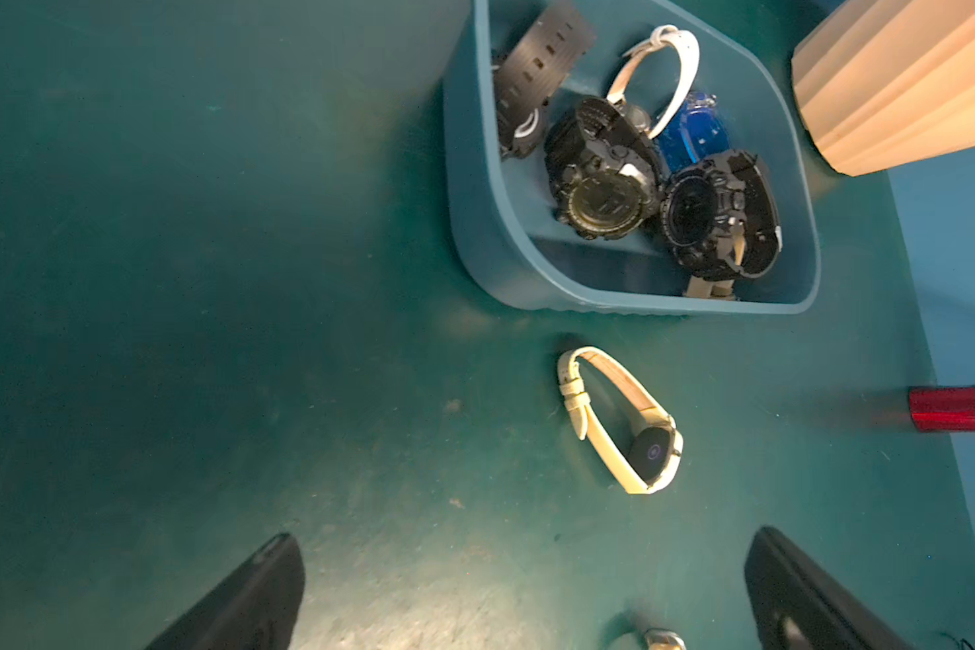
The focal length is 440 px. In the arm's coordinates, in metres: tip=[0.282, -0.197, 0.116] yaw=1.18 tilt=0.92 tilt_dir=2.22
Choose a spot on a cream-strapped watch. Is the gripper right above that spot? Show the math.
Cream-strapped watch: pixel (646, 469)
Spot straight below the gripper: (384, 470)
Error right in the picture ≈ 0.127 m
Error up in the picture ≈ -0.006 m
Picture right, in the arm's axes = (cos(yaw), sin(yaw)) = (cos(1.18), sin(1.18)) = (0.381, 0.925)
Picture up, in the arm's axes = (-sin(yaw), cos(yaw)) = (-0.925, 0.381)
Move = error right × picture right + error up × picture up = 0.127 × (0.381, 0.925) + (-0.006) × (-0.925, 0.381) = (0.054, 0.115) m
New position = tip + move = (0.282, -0.197) + (0.054, 0.115) = (0.336, -0.082) m
Distance to move = √(0.054² + 0.115²) = 0.127 m
Lined up (within 0.02 m)? 0.127 ≥ 0.02, so no
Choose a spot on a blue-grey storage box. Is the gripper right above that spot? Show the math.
Blue-grey storage box: pixel (535, 265)
Spot straight below the gripper: (384, 470)
Error right in the picture ≈ 0.028 m
Error up in the picture ≈ 0.068 m
Picture right, in the arm's axes = (cos(yaw), sin(yaw)) = (cos(1.18), sin(1.18)) = (0.381, 0.925)
Picture up, in the arm's axes = (-sin(yaw), cos(yaw)) = (-0.925, 0.381)
Move = error right × picture right + error up × picture up = 0.028 × (0.381, 0.925) + 0.068 × (-0.925, 0.381) = (-0.052, 0.052) m
New position = tip + move = (0.282, -0.197) + (-0.052, 0.052) = (0.230, -0.145) m
Distance to move = √((-0.052)² + 0.052²) = 0.074 m
Lined up (within 0.02 m)? 0.074 ≥ 0.02, so no
